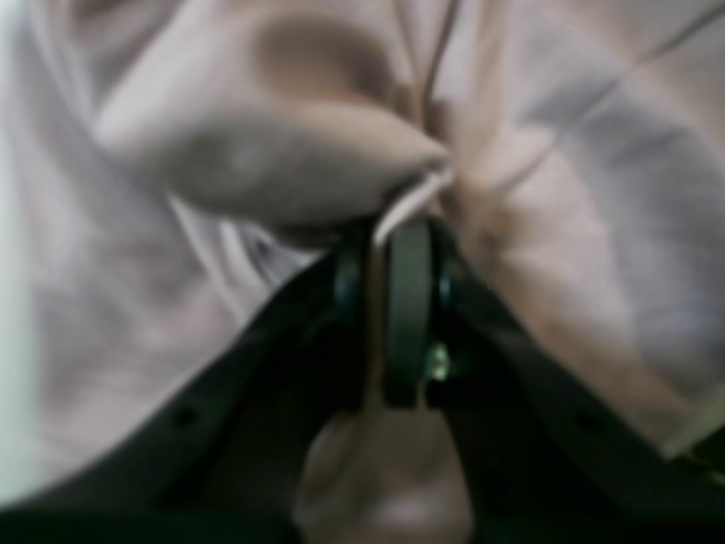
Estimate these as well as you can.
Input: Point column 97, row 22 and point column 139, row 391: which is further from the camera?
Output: Point column 139, row 391
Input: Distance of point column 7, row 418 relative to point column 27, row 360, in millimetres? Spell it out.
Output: Twenty-one millimetres
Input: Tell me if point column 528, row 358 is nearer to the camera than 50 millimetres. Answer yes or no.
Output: No
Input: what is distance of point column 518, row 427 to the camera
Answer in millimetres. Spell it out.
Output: Sixty-seven millimetres
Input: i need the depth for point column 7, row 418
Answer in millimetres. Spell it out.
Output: One hundred forty-six millimetres
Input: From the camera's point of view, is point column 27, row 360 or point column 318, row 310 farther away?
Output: Point column 27, row 360
